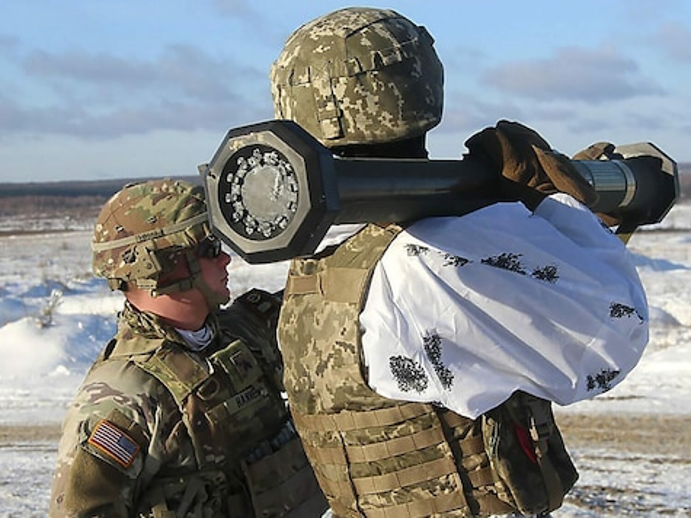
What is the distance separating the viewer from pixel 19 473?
7.74m

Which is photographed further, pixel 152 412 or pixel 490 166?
pixel 152 412

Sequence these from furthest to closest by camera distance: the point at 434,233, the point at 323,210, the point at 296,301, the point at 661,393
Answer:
the point at 661,393 → the point at 296,301 → the point at 434,233 → the point at 323,210

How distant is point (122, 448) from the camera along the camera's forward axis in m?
2.89

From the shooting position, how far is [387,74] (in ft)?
6.89

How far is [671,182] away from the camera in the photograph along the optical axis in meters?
2.40

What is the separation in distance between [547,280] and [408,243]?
0.27 m

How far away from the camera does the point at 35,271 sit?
27.3 m

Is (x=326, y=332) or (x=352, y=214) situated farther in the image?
(x=326, y=332)

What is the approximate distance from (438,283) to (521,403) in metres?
0.41

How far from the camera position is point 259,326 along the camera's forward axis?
3523mm

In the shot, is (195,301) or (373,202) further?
(195,301)

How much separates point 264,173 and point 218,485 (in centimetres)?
169

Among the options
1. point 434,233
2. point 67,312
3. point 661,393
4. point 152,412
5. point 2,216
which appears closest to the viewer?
point 434,233

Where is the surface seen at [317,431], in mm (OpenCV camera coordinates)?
(-62, 387, 2307)

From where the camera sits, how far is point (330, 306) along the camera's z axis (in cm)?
214

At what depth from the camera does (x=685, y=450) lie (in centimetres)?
761

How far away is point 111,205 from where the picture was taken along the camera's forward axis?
335cm

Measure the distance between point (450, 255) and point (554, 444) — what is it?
22.2 inches

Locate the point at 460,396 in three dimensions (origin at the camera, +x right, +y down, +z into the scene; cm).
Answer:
(21, 25, 189)

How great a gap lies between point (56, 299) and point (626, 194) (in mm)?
13348

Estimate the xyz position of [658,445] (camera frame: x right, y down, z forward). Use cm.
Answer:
(238, 142, 776)

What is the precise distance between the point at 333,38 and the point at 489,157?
16.2 inches
